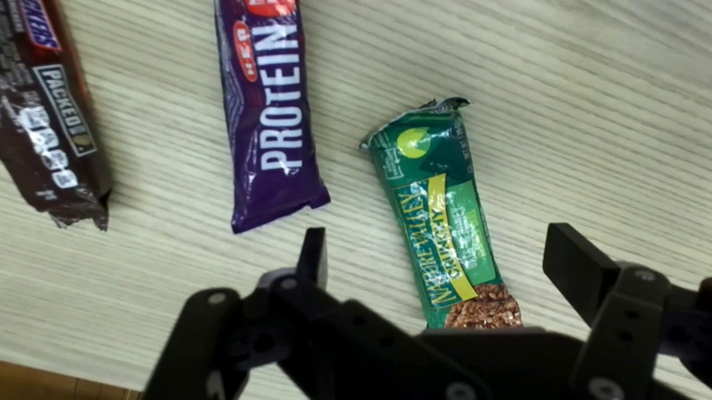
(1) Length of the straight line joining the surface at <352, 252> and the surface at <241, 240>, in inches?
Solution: ~2.2 in
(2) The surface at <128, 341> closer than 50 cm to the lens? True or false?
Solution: true
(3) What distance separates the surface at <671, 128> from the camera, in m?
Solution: ~0.207 m
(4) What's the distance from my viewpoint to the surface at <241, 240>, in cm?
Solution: ~20.6 cm
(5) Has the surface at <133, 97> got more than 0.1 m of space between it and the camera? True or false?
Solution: true
